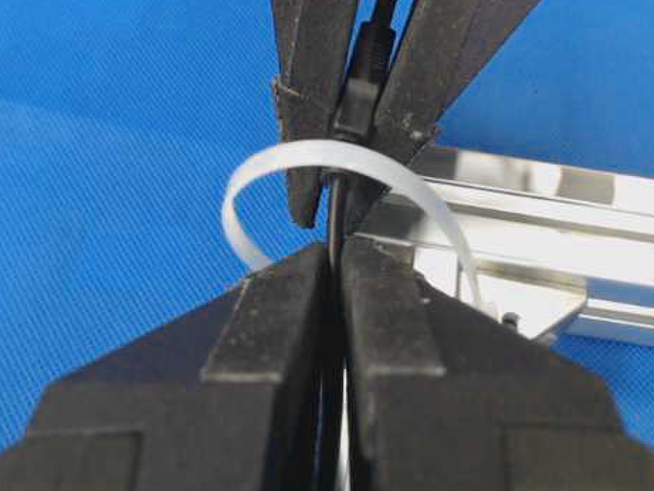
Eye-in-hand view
- The plug at column 366, row 68 is how far from the camera?
- It's 15.3 centimetres away.
- Distance from camera: which is greater, pixel column 224, row 263 or pixel column 81, row 416?
- Pixel column 224, row 263 is the farther one.
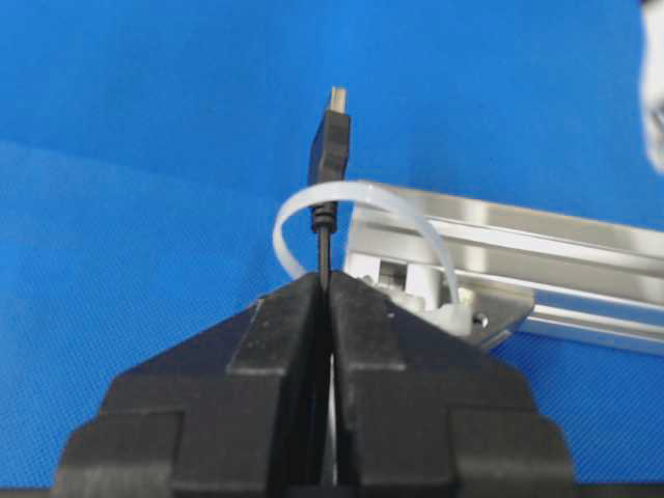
- Pixel column 587, row 472 is how far from the camera?
- It's 19.5 centimetres away.
- Distance from camera: which is greater, the dark plug at column 329, row 141 or pixel column 648, row 171?
- Pixel column 648, row 171 is the farther one.
